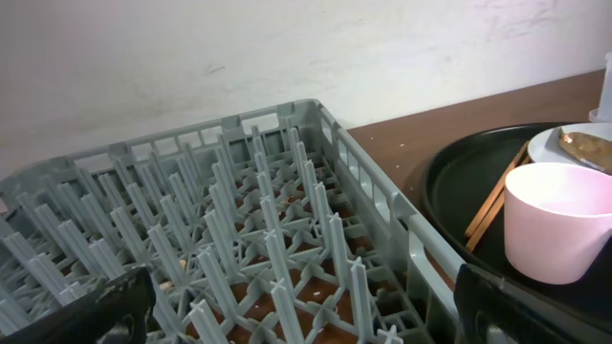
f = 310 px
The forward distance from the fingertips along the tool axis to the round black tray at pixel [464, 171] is 32.3 centimetres.
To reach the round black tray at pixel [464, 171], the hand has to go right.
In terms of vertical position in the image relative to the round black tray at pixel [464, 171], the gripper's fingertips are further down.
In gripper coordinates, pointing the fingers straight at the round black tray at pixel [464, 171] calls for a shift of 22.2 centimetres right and 11.9 centimetres down.
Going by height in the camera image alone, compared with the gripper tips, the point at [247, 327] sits lower.
